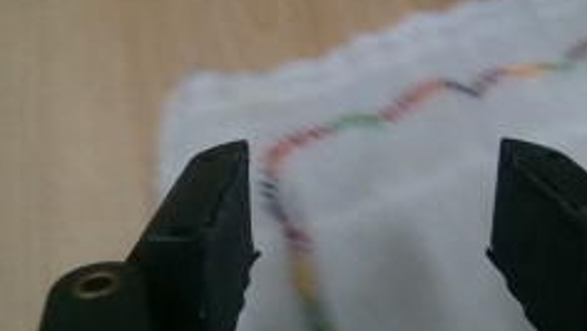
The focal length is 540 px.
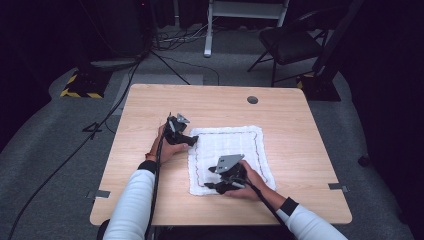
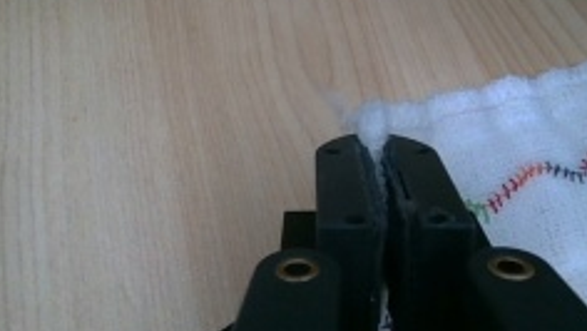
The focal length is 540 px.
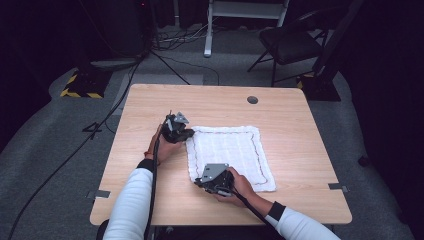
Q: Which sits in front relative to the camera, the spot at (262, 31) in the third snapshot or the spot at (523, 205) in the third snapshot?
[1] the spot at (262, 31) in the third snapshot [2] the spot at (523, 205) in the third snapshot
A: 2
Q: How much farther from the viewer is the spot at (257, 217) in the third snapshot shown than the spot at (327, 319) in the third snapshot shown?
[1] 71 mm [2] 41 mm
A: 1
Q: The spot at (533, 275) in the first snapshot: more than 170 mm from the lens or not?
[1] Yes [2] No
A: 2
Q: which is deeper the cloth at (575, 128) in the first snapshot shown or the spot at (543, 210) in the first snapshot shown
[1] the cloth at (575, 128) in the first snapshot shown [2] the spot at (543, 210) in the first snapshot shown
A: 1
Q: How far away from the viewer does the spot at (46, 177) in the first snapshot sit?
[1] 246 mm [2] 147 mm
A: 2
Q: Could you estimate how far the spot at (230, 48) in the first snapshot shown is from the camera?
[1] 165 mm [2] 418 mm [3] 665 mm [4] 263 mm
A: 1
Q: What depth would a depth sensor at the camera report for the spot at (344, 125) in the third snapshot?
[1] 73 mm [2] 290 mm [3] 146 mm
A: 3
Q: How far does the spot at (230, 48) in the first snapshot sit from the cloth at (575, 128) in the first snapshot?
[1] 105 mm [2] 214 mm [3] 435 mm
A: 1
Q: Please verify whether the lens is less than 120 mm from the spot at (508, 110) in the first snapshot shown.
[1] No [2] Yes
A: 1
